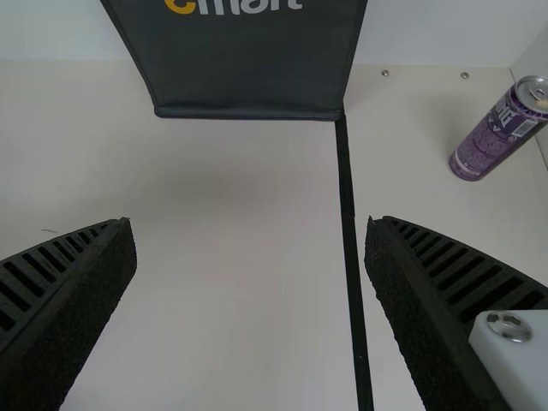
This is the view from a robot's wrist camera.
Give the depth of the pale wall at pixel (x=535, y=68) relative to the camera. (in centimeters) 54.6
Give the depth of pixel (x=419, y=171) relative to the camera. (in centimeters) 50.4
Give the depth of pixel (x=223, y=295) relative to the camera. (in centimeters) 42.5
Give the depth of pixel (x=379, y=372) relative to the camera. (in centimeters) 39.0
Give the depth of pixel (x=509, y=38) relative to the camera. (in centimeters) 54.8
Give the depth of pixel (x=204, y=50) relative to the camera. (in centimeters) 43.2
